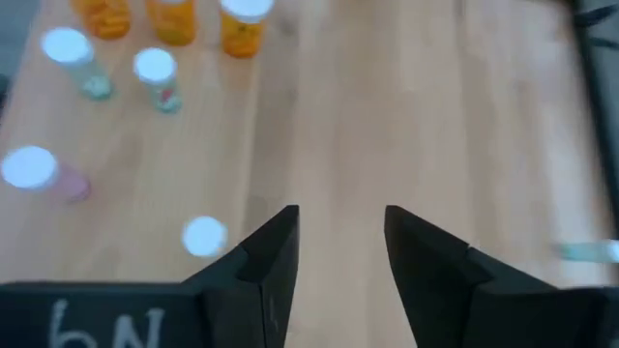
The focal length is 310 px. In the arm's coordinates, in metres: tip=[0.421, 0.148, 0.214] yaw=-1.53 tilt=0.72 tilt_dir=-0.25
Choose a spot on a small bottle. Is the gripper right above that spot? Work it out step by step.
Small bottle: at (202, 237)
Going straight down, the gripper lands at: (268, 258)
Offset right in the image ≈ -0.056 m
Offset up in the image ≈ 0.007 m
Image right, in the arm's axes = (cos(yaw), sin(yaw)) = (cos(-1.53), sin(-1.53)) = (0.041, -0.999)
Image up, in the arm's axes = (-sin(yaw), cos(yaw)) = (0.999, 0.041)
Move = offset right · image right + offset up · image up = -0.056 · (0.041, -0.999) + 0.007 · (0.999, 0.041) = (0.005, 0.056) m
Target = tip + move = (0.421, 0.148) + (0.005, 0.056) = (0.426, 0.204) m
Distance to move = √(0.005² + 0.056²) = 0.056 m
Lined up (within 0.02 m)? 0.056 ≥ 0.02, so no
